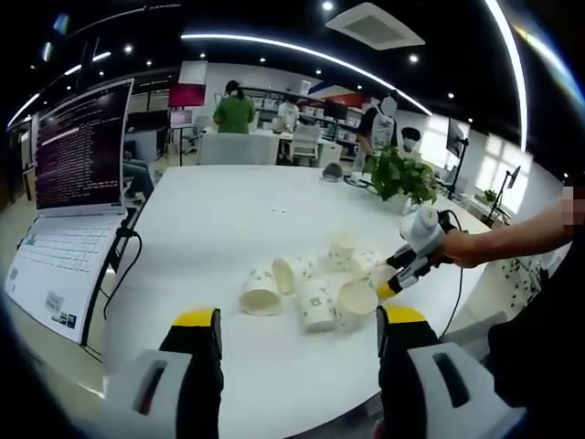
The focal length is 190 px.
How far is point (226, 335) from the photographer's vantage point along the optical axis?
27.3cm

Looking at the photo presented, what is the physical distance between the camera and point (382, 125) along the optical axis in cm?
154.9

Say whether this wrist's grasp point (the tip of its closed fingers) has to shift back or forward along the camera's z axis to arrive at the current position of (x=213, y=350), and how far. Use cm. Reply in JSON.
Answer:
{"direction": "back", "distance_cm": 5.6}

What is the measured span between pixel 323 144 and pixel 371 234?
286.9 centimetres

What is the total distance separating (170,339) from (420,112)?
23.104ft

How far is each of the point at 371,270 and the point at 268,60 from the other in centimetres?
548.4

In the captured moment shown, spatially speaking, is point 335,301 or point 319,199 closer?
point 335,301

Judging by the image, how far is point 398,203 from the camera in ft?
2.86

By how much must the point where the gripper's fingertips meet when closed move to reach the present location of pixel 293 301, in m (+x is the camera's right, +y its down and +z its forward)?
(-0.005, 0.117, 0.245)

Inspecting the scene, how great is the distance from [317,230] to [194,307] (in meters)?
0.43

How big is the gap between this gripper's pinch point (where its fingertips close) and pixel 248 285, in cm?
21.8

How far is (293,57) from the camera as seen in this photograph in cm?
357.4

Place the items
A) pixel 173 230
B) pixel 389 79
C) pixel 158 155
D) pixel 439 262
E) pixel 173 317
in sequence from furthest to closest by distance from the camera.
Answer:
pixel 389 79 → pixel 158 155 → pixel 173 230 → pixel 439 262 → pixel 173 317

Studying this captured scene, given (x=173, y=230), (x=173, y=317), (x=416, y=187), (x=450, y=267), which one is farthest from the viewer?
(x=416, y=187)

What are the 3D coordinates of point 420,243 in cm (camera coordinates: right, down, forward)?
(21.3, 4.2, 28.3)

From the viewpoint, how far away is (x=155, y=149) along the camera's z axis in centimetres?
293.7

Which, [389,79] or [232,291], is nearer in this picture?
[232,291]

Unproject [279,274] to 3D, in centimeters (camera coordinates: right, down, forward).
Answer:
(-3.7, 11.1, 37.6)

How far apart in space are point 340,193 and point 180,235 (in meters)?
0.77

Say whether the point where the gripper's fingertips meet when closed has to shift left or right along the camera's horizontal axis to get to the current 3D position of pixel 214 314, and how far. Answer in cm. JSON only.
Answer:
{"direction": "left", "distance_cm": 4.4}

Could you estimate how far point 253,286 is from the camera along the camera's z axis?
1.004 ft

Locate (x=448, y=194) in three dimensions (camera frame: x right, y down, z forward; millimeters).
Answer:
(1862, -308, 1835)

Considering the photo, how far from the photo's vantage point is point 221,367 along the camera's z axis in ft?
0.72

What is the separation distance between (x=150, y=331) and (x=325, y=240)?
519 mm

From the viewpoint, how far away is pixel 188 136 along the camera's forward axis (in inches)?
144.89

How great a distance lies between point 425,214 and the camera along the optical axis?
0.26m

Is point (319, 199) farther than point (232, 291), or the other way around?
point (319, 199)
